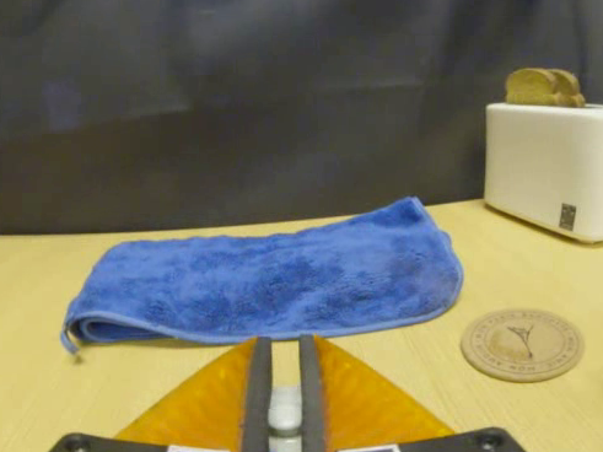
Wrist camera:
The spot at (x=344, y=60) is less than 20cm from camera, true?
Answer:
no
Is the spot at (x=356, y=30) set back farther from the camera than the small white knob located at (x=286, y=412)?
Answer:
yes
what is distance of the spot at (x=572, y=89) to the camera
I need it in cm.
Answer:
around 37.1cm
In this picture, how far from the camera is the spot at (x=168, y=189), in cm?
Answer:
around 54.4cm
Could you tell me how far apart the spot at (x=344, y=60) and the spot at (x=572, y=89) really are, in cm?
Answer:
around 30.9cm
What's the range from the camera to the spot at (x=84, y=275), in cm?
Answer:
around 41.0cm
